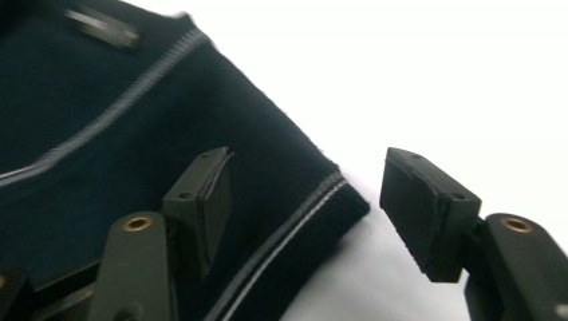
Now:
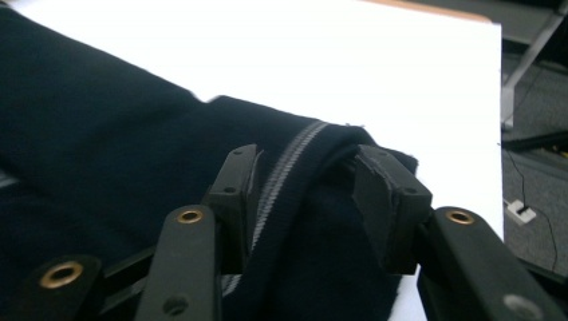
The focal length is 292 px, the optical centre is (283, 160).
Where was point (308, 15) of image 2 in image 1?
out of view
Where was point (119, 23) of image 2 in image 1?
out of view
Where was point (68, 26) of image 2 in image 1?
out of view
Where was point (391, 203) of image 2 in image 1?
on the gripper
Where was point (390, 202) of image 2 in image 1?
on the gripper
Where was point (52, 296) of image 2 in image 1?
on the gripper
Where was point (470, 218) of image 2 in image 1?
on the gripper
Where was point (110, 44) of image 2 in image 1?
out of view
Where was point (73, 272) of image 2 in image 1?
on the gripper
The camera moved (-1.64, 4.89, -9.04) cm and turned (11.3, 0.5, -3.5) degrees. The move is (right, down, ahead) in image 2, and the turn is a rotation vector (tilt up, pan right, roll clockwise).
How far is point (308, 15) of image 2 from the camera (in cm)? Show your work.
Match in image 1: out of view, so can't triangulate
Depth by eye ≈ 39.0 cm
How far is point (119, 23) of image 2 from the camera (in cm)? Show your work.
Match in image 1: out of view, so can't triangulate
Depth by eye ≈ 35.9 cm
